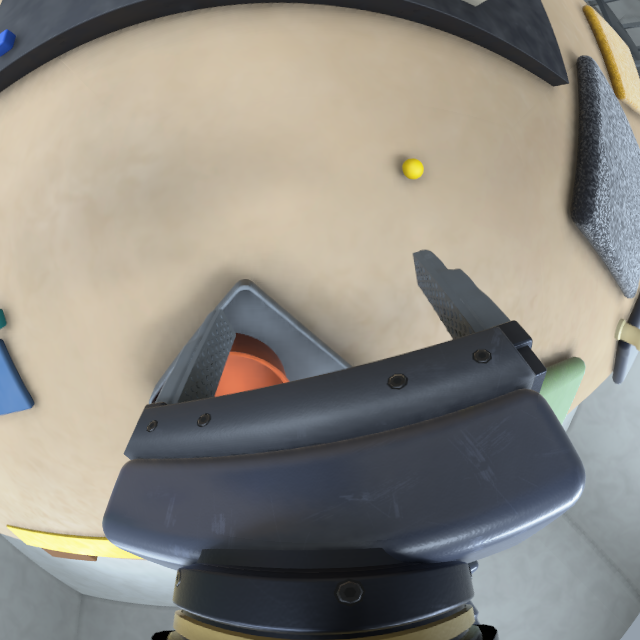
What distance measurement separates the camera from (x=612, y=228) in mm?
302

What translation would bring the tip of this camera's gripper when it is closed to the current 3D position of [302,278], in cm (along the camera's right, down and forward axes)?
(-1.4, -2.3, 9.3)

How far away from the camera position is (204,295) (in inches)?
9.07

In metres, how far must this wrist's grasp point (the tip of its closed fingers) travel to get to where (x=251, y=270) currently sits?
0.10

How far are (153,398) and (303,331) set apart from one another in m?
0.15

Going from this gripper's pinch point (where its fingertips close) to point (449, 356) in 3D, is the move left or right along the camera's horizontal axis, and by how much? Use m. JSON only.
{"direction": "right", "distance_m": 0.031}

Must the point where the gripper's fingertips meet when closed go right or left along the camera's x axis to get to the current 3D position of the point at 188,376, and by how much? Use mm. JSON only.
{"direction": "left", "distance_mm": 55}

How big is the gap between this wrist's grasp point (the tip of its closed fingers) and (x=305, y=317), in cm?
10.8

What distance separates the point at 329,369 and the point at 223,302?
128 mm

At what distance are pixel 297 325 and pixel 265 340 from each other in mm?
43

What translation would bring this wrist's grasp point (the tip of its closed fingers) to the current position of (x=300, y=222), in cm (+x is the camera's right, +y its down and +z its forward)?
(-1.5, -6.9, 7.5)

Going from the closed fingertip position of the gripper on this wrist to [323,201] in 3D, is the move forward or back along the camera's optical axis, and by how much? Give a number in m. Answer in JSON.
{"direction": "forward", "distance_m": 0.074}

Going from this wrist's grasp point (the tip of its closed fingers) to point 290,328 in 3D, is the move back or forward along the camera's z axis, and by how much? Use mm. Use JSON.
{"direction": "forward", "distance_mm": 103}

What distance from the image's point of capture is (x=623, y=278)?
0.39 meters

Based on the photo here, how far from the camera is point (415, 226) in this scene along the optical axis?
0.850 feet

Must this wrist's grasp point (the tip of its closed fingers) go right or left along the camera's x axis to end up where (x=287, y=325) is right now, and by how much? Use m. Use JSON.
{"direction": "left", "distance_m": 0.028}

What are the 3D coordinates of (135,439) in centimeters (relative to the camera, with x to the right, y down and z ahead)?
(-5.6, 3.6, 6.8)

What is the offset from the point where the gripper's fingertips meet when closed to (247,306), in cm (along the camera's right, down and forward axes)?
(-6.2, 0.2, 8.6)

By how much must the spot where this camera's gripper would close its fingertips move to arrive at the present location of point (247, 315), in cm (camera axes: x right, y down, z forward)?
(-6.2, 0.9, 8.8)

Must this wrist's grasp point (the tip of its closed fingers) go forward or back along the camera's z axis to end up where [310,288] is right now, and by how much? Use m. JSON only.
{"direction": "forward", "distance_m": 0.098}
